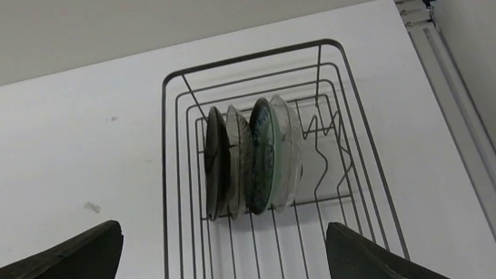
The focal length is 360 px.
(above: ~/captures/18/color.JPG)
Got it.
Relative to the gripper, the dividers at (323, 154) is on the right.
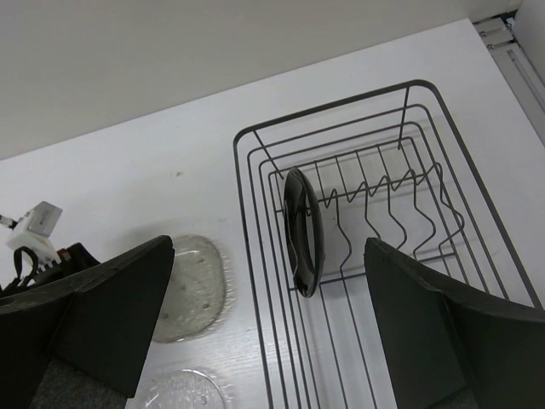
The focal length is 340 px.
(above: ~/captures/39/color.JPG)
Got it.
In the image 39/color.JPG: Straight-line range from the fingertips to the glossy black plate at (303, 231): 220 mm.
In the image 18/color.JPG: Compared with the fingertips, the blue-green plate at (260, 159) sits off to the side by 32 mm to the right.
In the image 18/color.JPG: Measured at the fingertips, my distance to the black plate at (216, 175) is 263 mm.
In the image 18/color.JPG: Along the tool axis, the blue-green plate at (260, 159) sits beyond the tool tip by 210 mm.
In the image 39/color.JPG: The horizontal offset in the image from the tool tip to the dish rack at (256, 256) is 30 mm to the left.
